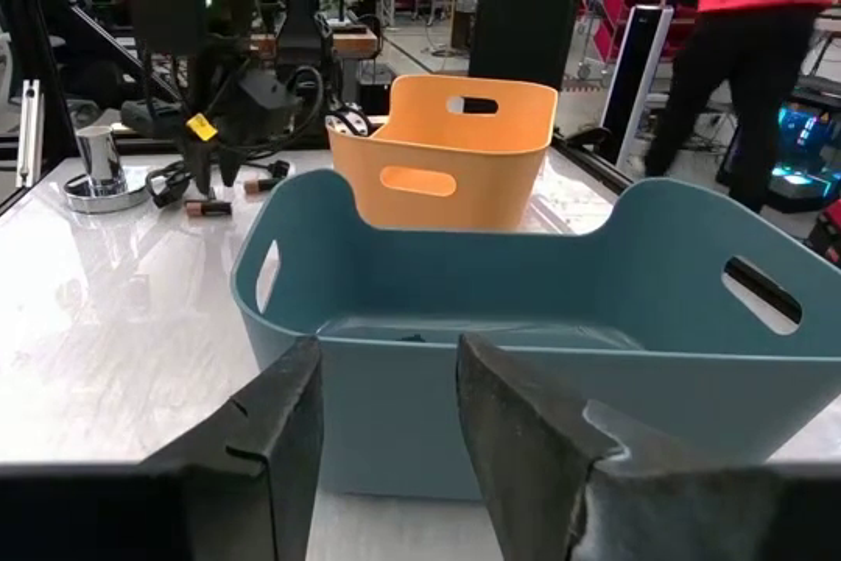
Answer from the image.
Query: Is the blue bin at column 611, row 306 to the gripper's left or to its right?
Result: right
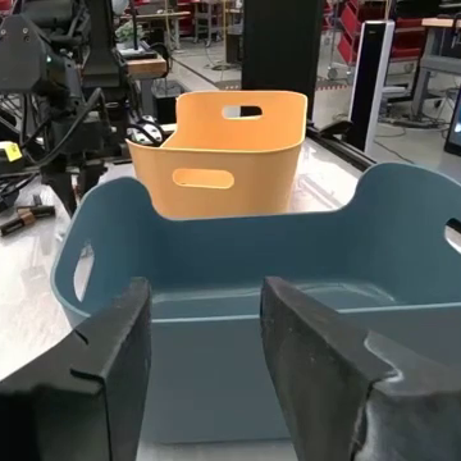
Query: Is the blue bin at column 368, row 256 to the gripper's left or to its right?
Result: right
